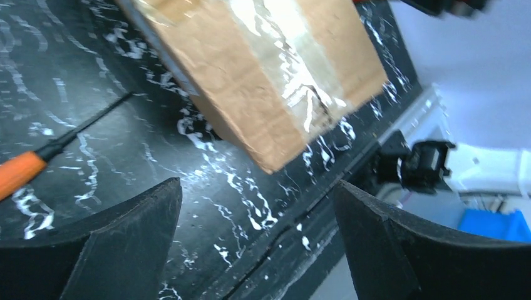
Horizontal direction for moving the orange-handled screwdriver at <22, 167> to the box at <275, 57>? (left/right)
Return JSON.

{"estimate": "right"}

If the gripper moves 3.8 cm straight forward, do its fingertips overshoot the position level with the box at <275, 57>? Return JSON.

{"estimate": false}

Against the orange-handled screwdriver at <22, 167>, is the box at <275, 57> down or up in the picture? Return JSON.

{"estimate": "up"}

